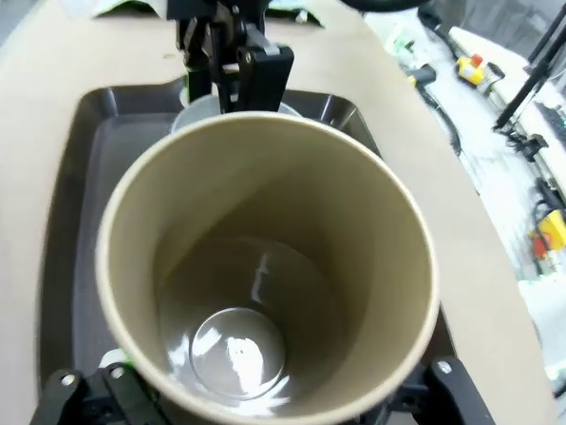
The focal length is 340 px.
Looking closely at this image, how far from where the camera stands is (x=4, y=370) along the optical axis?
16.4 centimetres

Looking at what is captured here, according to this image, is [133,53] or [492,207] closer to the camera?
[133,53]

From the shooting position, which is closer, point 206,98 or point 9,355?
point 9,355

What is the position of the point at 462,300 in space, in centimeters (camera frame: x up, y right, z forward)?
(-8.4, 17.2, 29.2)

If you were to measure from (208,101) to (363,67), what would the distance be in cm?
30.5

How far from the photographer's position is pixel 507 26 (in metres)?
2.58

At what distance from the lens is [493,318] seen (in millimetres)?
290

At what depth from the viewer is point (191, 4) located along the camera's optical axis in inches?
6.80

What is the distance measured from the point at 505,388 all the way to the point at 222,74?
1.185 feet

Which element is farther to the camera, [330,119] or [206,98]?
[330,119]

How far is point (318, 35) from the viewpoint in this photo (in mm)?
500

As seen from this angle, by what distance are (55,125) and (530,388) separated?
55.1 centimetres

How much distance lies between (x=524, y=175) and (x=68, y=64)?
3.110 ft

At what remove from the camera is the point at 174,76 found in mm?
363

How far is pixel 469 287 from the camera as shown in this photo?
0.30 meters

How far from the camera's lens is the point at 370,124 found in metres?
0.40

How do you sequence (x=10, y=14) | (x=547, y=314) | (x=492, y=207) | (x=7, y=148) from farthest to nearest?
1. (x=10, y=14)
2. (x=492, y=207)
3. (x=547, y=314)
4. (x=7, y=148)

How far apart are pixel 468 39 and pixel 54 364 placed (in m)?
1.36

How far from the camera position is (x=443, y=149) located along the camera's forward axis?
0.41 meters

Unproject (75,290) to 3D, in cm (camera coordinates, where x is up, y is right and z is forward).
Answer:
(-5.5, -14.7, 21.0)

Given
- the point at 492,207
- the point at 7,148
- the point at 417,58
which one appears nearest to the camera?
the point at 7,148

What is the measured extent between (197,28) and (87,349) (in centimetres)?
23.7

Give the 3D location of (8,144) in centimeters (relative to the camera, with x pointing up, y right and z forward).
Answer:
(6.8, -27.1, 25.9)
